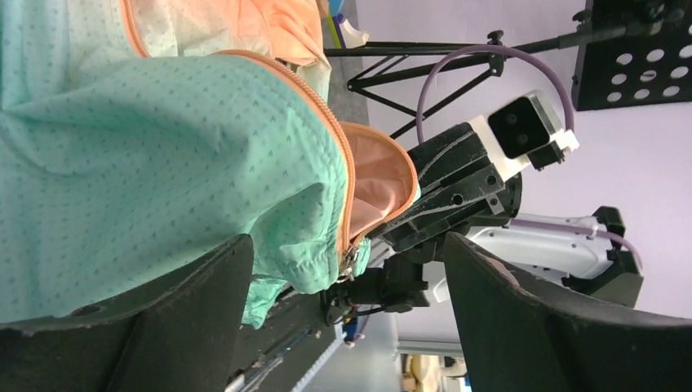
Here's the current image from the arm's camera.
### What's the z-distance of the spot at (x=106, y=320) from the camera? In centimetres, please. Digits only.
6.5

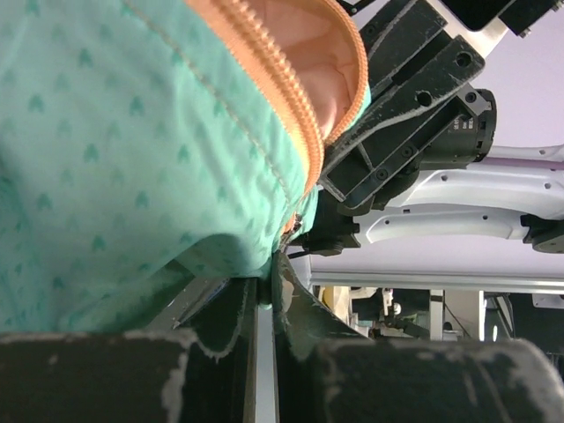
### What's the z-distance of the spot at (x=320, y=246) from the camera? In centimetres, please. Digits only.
52.0

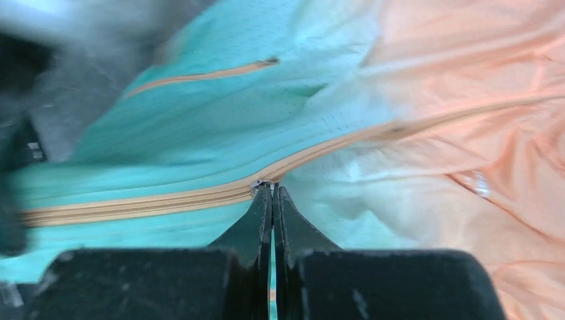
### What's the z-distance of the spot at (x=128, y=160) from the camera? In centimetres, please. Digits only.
28.5

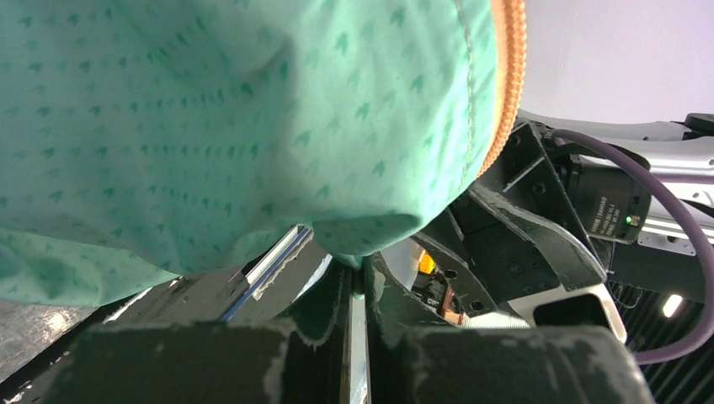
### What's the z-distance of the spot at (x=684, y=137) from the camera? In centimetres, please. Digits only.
40.4

